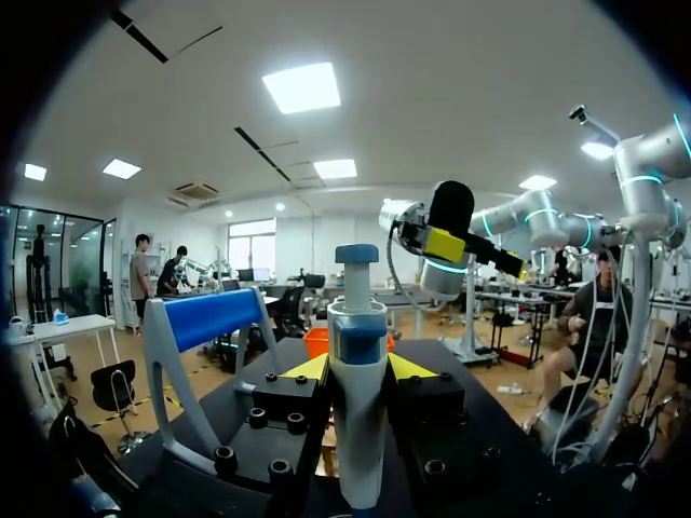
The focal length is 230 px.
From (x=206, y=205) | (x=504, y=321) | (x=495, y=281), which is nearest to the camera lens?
(x=504, y=321)

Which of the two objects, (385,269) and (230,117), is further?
(385,269)

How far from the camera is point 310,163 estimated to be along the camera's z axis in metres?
3.10

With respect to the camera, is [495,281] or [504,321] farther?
[495,281]

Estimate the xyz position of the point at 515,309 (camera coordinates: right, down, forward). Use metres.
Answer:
(3.373, 0.826, 3.992)

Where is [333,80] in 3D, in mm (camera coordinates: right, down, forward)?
(-195, -1560, 1394)

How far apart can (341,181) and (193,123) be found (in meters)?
2.77

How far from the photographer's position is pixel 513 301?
199.1cm

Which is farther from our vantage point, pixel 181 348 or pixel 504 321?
pixel 504 321

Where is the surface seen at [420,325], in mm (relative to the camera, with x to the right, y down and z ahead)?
(636, 550, 2191)

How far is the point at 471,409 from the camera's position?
38.8 cm

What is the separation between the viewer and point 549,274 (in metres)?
3.69

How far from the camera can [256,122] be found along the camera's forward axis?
74.73 inches

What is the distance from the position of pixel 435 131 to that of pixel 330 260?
3844 millimetres

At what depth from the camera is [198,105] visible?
132.7 centimetres

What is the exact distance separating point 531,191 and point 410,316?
13.837ft

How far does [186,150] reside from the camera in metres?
2.01

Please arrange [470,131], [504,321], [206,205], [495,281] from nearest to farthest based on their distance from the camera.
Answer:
[470,131], [504,321], [206,205], [495,281]

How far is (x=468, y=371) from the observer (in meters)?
0.59

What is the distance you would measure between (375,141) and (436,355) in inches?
104.98

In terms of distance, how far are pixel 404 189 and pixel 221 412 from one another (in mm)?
4306

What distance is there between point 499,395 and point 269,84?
10.586ft

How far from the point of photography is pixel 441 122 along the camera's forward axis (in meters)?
2.05
